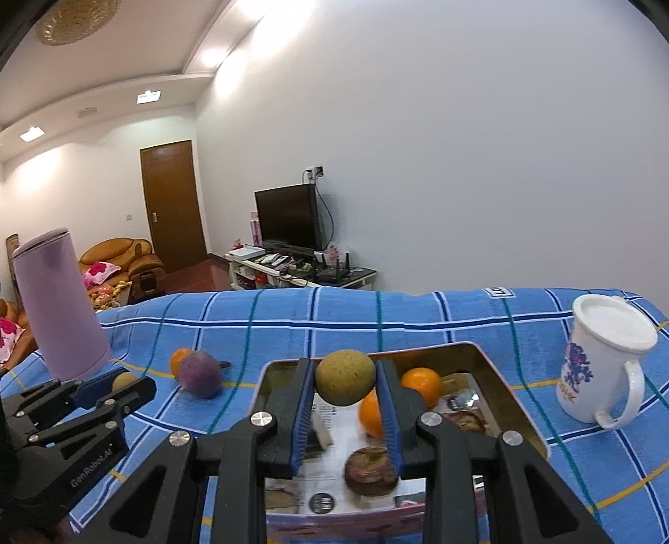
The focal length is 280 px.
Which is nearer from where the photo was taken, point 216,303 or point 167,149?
point 216,303

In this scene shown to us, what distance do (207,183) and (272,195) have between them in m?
2.34

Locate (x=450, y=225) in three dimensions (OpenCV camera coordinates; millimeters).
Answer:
(540, -224, 1194)

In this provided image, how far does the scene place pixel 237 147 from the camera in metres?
2.63

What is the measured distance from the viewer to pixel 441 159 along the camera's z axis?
3.702 ft

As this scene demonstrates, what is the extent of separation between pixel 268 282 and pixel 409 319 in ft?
6.24

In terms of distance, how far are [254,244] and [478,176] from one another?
82.19 inches

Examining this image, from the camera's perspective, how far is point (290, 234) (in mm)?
1974

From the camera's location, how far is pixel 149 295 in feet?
9.01

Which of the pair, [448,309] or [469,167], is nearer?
[448,309]

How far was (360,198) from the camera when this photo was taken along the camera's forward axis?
1575 millimetres

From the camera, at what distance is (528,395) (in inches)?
7.99

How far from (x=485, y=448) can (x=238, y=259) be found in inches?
92.64

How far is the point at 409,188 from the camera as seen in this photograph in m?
1.31

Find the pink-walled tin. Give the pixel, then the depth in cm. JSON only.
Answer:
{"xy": [509, 403], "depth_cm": 16.0}

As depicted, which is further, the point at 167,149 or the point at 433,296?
the point at 167,149

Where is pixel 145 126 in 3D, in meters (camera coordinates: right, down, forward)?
(-2.998, -2.391, 3.141)

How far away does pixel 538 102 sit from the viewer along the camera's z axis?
691 mm
